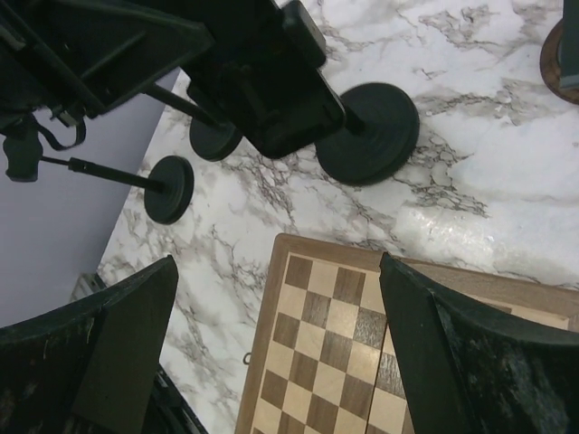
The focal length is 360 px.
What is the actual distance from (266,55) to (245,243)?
28.0 centimetres

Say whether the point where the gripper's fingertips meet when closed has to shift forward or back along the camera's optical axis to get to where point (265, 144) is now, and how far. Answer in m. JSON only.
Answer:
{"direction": "forward", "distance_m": 0.113}

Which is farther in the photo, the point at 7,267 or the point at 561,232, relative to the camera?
the point at 7,267

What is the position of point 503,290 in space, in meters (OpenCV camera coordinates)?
(0.157, 0.053, 0.260)

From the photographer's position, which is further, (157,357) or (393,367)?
(393,367)

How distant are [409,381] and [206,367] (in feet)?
1.329

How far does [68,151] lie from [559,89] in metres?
0.671

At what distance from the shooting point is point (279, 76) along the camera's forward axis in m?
0.222

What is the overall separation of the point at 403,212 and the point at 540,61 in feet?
0.554

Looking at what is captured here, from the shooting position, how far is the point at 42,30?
0.623ft

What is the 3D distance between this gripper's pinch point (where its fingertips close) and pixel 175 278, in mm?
43

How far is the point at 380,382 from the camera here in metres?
0.301

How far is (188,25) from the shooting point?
19.3cm

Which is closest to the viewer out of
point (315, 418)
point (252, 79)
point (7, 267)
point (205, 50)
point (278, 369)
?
point (205, 50)

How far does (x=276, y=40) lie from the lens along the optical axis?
0.205 metres

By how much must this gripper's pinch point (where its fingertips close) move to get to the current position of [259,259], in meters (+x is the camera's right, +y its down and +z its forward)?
(-0.034, 0.030, 0.289)

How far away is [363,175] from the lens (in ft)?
1.170

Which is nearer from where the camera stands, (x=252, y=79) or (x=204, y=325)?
(x=252, y=79)

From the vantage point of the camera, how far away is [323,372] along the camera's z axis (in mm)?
335

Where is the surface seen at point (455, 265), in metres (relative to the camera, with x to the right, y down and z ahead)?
(0.142, 0.040, 0.306)

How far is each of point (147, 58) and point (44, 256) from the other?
0.590m

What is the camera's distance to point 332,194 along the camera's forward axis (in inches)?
15.44

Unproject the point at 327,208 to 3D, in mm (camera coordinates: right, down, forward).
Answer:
(39, -12, 393)

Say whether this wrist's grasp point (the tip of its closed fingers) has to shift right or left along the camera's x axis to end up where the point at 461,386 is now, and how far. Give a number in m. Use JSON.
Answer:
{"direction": "right", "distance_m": 0.042}

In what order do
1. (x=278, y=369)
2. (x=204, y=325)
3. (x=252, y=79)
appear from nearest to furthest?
(x=252, y=79) → (x=278, y=369) → (x=204, y=325)

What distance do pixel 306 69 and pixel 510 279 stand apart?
0.210 meters

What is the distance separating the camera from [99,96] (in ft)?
0.701
